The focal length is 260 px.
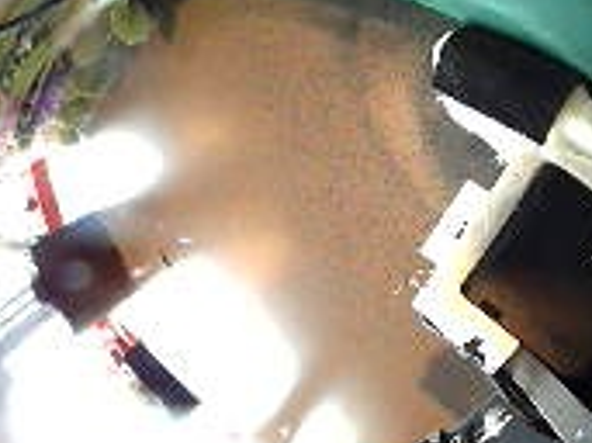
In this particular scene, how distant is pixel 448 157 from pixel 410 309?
4.9 centimetres

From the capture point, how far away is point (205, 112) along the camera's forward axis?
10.3 centimetres

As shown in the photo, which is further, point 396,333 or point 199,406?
point 199,406

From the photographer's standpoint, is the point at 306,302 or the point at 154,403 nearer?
the point at 306,302

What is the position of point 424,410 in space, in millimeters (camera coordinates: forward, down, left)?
(85, 81, -55)

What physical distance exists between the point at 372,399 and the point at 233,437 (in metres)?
1.44

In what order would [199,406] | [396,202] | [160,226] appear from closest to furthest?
1. [396,202]
2. [160,226]
3. [199,406]

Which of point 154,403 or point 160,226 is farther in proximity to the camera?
point 154,403

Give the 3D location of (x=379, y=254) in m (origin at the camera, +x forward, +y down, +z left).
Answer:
(0.077, 0.010, -0.025)

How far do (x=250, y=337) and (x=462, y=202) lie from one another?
0.13 m

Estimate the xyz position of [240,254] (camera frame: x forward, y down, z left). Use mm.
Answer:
(120, 14, 25)

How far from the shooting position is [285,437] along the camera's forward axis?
0.658 ft

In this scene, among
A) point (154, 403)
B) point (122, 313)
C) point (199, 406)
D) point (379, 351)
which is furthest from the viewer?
point (154, 403)

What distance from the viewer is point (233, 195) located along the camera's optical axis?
10.8cm

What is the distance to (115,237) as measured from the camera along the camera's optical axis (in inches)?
9.34

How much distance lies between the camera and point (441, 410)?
0.260 feet

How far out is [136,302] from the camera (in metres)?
0.29

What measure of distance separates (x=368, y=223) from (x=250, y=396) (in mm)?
200

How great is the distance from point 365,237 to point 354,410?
10.3cm

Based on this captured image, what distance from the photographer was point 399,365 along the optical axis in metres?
0.09

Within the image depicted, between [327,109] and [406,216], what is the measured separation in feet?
0.12

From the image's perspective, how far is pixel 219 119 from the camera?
3.90 inches

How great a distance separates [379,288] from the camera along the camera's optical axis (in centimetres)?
8.1
